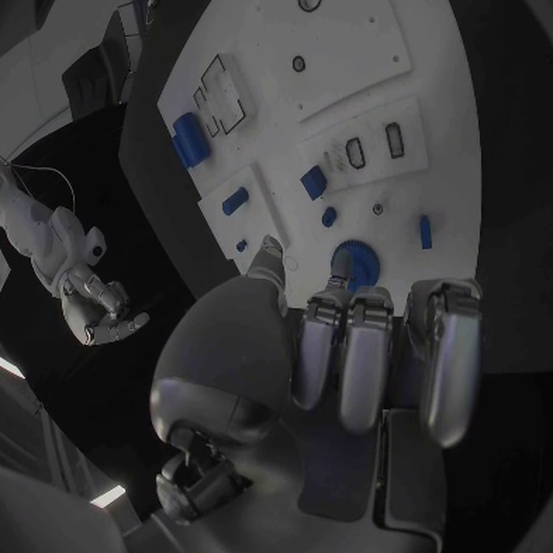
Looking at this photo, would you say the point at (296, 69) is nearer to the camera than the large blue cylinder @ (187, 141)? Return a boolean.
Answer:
True
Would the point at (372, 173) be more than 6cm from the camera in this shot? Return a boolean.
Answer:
True
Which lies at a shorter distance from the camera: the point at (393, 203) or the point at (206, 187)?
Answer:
The point at (393, 203).
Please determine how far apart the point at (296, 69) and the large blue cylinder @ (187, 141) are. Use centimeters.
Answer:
16.6cm.
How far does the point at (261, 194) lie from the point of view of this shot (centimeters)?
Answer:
23.5cm.
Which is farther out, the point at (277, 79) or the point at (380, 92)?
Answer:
The point at (277, 79).
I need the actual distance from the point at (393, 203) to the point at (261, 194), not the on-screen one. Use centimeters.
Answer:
15.6cm.
